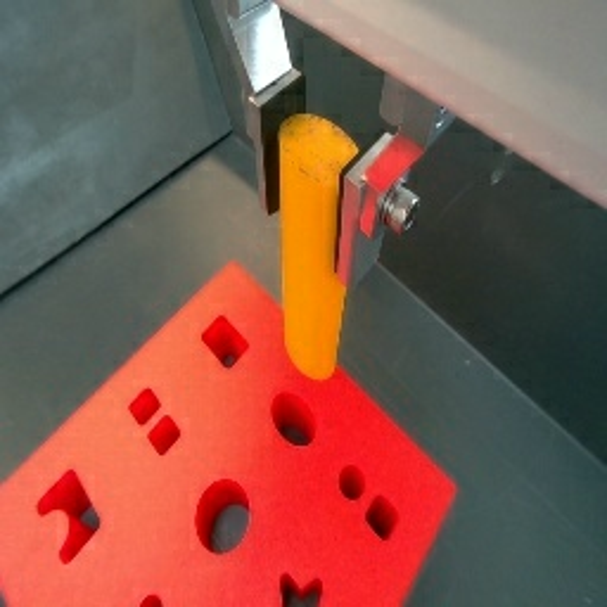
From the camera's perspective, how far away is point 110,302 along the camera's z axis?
0.38m

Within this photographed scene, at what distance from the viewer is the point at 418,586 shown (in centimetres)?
26.7

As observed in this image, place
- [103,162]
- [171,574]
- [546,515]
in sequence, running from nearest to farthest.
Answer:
[171,574]
[546,515]
[103,162]

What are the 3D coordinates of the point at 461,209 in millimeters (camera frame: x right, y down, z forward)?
(140, -60, 314)

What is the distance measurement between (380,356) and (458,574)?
14.5 centimetres

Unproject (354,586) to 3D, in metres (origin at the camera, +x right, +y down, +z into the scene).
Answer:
(0.035, 0.130, 0.224)

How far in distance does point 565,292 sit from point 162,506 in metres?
0.31

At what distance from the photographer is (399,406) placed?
0.33 m

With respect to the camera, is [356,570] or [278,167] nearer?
[278,167]

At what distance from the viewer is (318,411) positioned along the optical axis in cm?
27.5

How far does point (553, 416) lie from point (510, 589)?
122 millimetres

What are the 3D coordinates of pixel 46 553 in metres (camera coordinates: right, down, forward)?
(-0.157, 0.118, 0.230)

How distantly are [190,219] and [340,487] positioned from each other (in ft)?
0.93

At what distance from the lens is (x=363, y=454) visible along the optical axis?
10.25 inches

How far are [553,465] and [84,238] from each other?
1.621ft

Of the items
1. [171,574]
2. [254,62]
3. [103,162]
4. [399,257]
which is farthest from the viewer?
[103,162]

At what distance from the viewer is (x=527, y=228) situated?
28.1 centimetres

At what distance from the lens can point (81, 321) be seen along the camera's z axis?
0.37 metres

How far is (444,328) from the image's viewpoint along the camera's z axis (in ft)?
1.21

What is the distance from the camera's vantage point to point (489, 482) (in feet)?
0.99

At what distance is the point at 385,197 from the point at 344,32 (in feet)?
0.13

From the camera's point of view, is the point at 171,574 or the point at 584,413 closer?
the point at 171,574

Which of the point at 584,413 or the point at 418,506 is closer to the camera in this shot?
the point at 418,506
